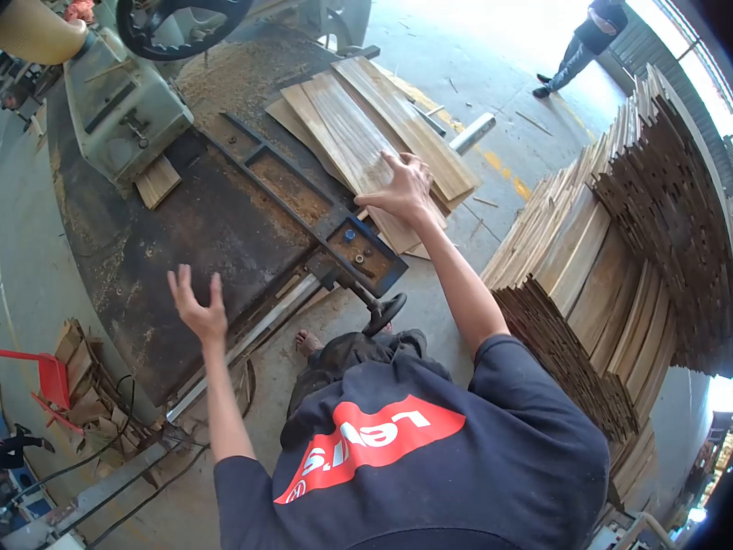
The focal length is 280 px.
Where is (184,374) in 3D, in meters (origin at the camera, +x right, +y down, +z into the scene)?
(-0.404, 0.224, 0.506)

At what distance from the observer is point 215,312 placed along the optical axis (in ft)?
1.51

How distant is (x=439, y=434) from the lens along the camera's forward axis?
0.23 m

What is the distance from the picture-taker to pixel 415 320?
148.8cm

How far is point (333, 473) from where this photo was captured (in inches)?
9.04

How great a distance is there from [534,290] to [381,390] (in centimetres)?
63.1

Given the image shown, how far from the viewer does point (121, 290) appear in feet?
1.61

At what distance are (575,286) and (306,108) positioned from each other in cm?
89.9

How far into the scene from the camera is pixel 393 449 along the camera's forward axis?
229 mm

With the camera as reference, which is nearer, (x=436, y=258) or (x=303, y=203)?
(x=436, y=258)

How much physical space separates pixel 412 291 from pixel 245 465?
1.22 m

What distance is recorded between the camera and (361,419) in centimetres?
29.2

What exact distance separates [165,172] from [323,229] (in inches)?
17.45

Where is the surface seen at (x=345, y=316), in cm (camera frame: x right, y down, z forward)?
(-10.4, 20.7, 138.8)

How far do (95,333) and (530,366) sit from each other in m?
2.16

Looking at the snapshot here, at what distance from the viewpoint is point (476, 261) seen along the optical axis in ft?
5.21

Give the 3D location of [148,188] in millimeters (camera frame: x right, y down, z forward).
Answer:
(-531, -220, 517)

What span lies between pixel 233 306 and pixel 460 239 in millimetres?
1267

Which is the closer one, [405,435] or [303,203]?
[405,435]

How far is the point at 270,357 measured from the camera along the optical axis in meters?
1.34

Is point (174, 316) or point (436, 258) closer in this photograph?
point (436, 258)
